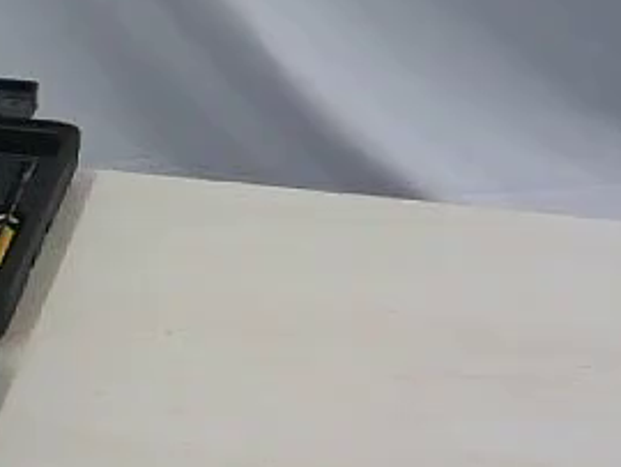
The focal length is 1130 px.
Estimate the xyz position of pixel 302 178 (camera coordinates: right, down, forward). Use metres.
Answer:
(-0.009, -0.057, 1.189)

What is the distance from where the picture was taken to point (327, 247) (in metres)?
0.63

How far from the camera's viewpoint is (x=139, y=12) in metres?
1.11

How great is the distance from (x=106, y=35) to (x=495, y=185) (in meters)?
0.42

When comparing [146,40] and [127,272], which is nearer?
[127,272]

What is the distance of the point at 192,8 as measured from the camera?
1114 mm

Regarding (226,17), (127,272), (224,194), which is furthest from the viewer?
(226,17)

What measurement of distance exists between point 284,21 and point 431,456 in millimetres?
724

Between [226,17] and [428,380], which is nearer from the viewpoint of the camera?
[428,380]

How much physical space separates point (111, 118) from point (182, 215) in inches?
21.18

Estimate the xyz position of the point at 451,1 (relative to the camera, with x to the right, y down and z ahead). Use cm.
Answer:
(13.5, -22.2, 111.6)

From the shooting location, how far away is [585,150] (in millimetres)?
1179

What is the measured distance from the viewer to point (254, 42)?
3.712ft

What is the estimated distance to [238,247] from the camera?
62.1 centimetres

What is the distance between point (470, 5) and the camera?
1119mm

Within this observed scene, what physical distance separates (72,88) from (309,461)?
2.528 feet

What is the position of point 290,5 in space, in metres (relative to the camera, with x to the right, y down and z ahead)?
(-0.020, -0.220, 1.116)

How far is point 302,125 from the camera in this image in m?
1.17

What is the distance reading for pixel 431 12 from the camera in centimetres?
112.1

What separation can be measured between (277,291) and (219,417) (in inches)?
4.69

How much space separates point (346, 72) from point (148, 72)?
7.80 inches

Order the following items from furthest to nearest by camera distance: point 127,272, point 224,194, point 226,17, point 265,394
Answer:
point 226,17 > point 224,194 > point 127,272 > point 265,394

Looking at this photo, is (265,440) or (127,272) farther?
(127,272)
